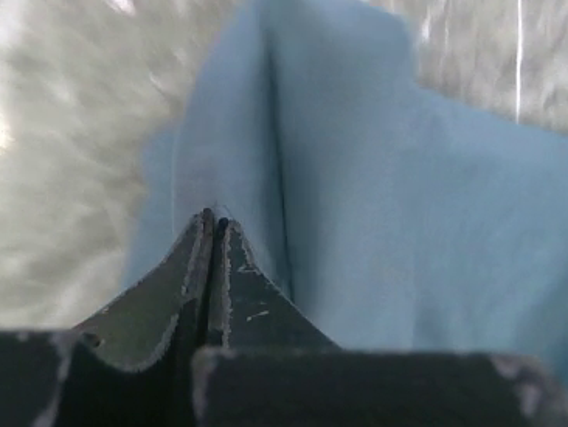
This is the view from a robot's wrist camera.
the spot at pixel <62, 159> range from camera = 10 in
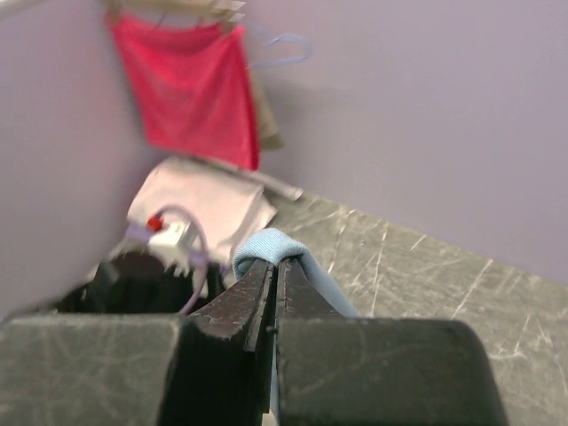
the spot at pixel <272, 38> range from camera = 27 in
